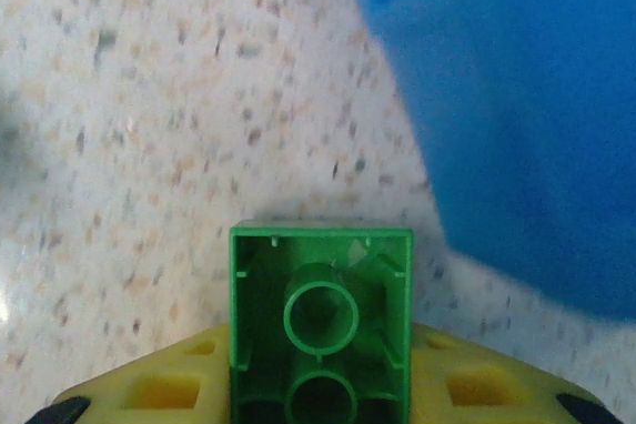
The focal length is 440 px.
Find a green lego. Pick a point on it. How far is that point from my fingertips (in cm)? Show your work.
Where the fingertips would meet: at (318, 349), depth ~ 9.3 cm
Green lego: at (322, 299), depth ~ 8.6 cm
Forward = object depth - fingertip depth = 8.6 - 9.3 = -0.7 cm
Right of the fingertips ~ 0.1 cm
Down from the fingertips ~ -1.2 cm
Straight-line distance = sqrt(forward**2 + right**2 + down**2) = sqrt((-0.7)**2 + 0.1**2 + (-1.2)**2) = 1.4 cm
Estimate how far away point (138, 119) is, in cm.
8.9
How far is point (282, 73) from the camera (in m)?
0.094
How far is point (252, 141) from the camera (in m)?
0.094
